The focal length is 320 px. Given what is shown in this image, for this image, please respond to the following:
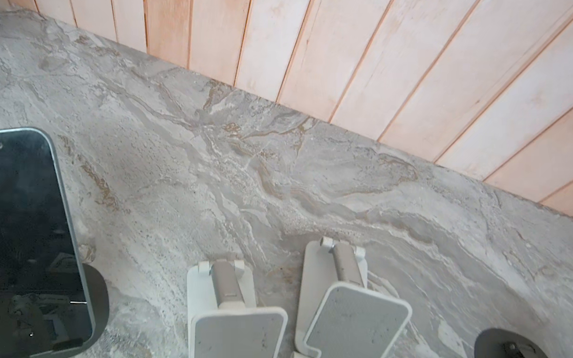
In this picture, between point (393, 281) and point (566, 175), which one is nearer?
point (393, 281)

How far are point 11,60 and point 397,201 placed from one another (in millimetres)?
538

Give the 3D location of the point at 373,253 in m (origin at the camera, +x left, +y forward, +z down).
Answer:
(-0.092, 0.374, 0.079)

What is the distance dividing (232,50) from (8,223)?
1.107 ft

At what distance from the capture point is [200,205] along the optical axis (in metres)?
0.342

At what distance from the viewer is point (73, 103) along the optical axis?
0.367 meters

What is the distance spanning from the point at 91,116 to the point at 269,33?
0.240m

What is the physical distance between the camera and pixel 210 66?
0.448m

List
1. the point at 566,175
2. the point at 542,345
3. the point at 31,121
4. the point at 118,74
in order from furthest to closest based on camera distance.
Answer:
1. the point at 566,175
2. the point at 118,74
3. the point at 542,345
4. the point at 31,121

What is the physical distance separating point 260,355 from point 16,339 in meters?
0.173

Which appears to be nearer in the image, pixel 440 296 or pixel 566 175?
pixel 440 296

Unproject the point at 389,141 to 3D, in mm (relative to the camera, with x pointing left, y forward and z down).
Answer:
(-130, 475, -44)

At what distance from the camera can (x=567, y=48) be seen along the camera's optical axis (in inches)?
14.60

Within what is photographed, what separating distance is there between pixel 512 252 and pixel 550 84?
172 mm

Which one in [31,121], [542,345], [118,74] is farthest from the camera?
[118,74]

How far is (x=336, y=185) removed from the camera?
1.355 ft

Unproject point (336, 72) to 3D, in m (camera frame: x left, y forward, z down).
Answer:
(-0.054, 0.423, -0.120)

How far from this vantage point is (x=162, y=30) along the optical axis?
427 mm

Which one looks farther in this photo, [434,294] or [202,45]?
[202,45]

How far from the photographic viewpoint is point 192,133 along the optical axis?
39.6cm

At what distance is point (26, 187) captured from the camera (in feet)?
0.538

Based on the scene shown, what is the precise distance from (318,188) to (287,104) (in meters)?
0.131

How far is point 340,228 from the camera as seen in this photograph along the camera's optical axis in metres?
0.379
